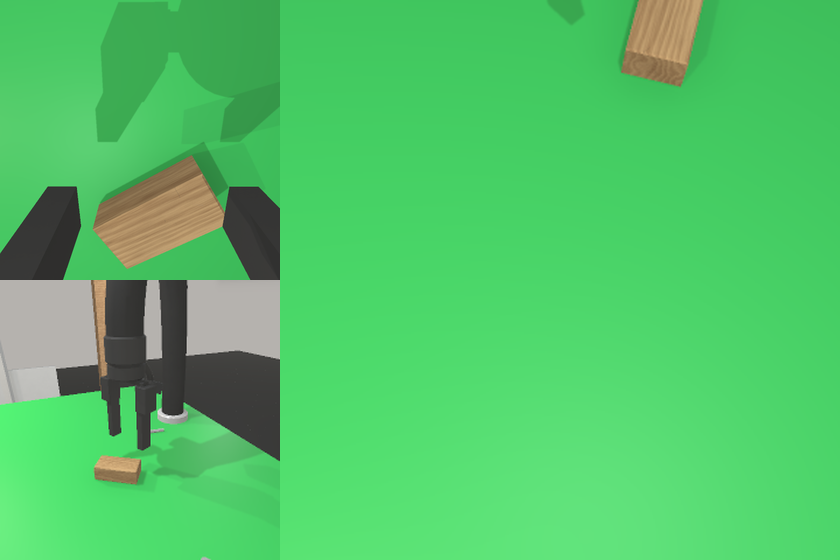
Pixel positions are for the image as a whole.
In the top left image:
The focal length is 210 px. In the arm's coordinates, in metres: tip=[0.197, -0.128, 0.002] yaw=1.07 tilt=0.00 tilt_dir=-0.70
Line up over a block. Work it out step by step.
Block: pixel (158, 214)
Where the gripper would land: (146, 154)
Gap right in the image ≈ 0.007 m
Gap up in the image ≈ -0.029 m
Image right, in the arm's axes = (cos(yaw), sin(yaw)) = (cos(1.07), sin(1.07)) = (0.480, 0.877)
Image up, in the arm's axes = (-sin(yaw), cos(yaw)) = (-0.877, 0.480)
Move = gap right × image right + gap up × image up = 0.007 × (0.480, 0.877) + (-0.029) × (-0.877, 0.480) = (0.029, -0.008) m
Goal = tip + move = (0.197, -0.128) + (0.029, -0.008) = (0.226, -0.136) m
Length of the move = √(0.029² + (-0.008)²) = 0.030 m
Lined up already (within 0.02 m)? 0.030 ≥ 0.02, so no
